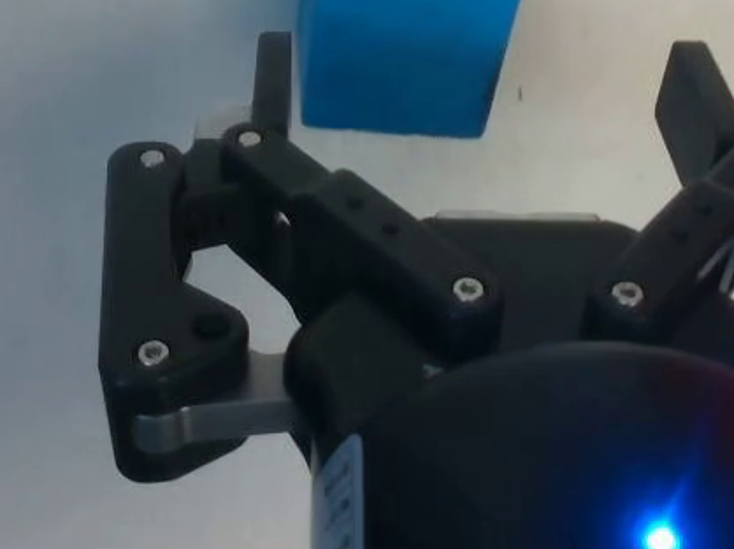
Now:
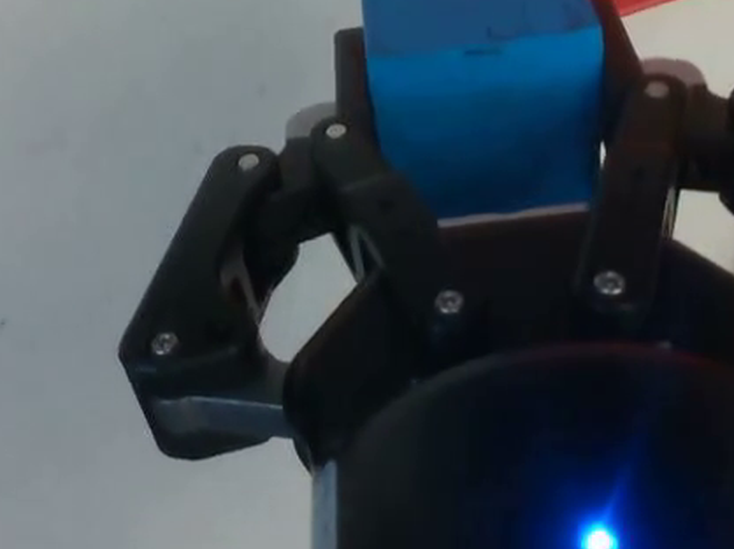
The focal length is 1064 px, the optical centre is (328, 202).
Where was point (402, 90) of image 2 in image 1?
moved
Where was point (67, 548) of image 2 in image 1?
[131, 500]
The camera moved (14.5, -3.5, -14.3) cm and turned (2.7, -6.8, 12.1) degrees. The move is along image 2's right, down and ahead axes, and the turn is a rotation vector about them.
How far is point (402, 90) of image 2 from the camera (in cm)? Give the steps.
In image 1: it moved, so can't triangulate
Depth by eye: about 19.0 cm
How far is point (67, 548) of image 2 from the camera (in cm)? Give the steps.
In image 1: (131, 500)
Lens distortion: small
Corrected for the turn = (131, 500) rotated by (-2.7, 6.8, -12.1) degrees = (328, 573)
Parallax in x = 328 - 67 = 261 px
Pixels from centre = 328 - 328 = 0 px
Depth = (focal length * move right - pixels from centre * move ahead) / parallax = (1064 * 14.5 - 0 * (-14.3)) / 261 = (15428 - 0) / 261 = 15428 / 261 = 59.1 cm
